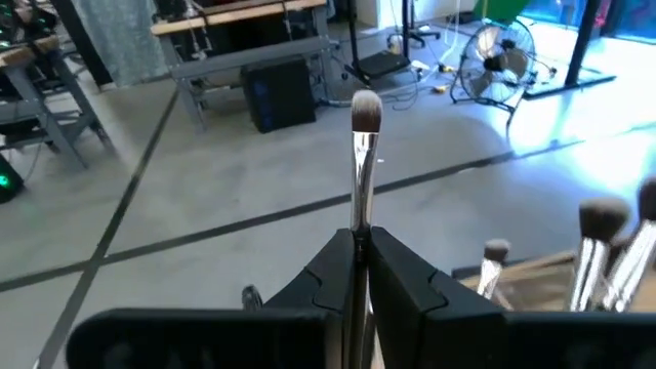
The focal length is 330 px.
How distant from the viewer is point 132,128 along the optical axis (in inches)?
123.37

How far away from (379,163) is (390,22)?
294.9cm

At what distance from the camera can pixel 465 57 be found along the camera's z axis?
2.48m

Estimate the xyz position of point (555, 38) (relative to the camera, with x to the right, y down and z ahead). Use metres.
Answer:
(2.164, -1.443, 3.175)

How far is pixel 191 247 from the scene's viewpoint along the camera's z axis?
65.47 inches

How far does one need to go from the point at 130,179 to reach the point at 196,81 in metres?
1.08

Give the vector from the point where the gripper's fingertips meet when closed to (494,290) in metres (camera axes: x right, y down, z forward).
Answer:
(0.081, 0.038, 0.074)

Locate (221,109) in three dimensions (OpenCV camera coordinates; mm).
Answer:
(-1054, -758, 3197)

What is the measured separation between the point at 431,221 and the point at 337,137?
1060 mm

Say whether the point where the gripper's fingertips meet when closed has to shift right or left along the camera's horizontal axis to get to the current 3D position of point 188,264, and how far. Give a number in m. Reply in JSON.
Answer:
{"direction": "left", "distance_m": 0.687}

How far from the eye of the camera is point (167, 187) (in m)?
2.18

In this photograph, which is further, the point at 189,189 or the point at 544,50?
the point at 544,50

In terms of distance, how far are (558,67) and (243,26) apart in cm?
260.2

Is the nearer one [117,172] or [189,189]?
[189,189]

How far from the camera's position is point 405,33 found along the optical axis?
3.10 metres

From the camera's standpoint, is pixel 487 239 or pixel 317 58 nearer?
pixel 487 239

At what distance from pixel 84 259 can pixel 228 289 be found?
0.89 metres

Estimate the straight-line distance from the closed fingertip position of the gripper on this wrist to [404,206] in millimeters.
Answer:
1632

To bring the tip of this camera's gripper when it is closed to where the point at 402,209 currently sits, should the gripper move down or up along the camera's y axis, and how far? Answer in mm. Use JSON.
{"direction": "down", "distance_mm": 92}

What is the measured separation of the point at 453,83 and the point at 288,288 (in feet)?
9.65

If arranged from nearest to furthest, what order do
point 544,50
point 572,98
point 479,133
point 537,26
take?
1. point 479,133
2. point 572,98
3. point 544,50
4. point 537,26

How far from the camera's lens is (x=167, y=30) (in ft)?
7.55

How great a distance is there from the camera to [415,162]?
2.02m

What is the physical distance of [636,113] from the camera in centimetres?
213.5

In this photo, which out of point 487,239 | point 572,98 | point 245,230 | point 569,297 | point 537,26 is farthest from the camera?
point 537,26

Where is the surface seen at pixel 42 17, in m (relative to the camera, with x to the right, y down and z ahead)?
(-2.275, -1.338, 2.596)

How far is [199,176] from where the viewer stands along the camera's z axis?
2.23 m
